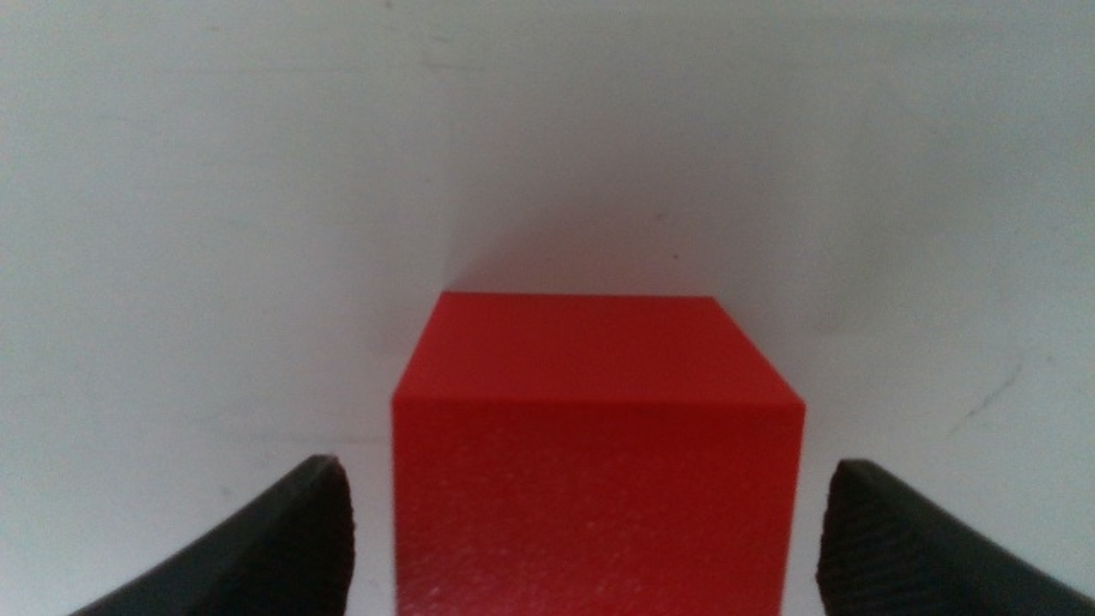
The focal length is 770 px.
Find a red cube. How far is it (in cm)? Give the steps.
Pixel: (599, 413)
Edges: (394, 454), (798, 454)
Size in pixels = 798 - 394 = 404 px
Physical size: about 4.7 cm
Depth = focal length * physical size / size in pixels = 770 * 4.7 / 404 = 9.0 cm
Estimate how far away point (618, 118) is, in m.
0.129
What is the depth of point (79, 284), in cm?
13.5
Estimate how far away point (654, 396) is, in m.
0.089
